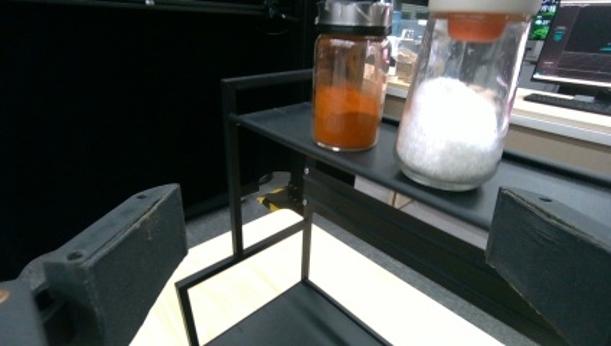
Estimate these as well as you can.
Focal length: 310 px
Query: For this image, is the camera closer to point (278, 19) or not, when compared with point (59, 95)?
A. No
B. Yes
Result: A.
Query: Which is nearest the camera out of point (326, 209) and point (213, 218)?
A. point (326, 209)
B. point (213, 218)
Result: A.
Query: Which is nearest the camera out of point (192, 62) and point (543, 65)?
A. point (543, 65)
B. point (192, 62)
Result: B.
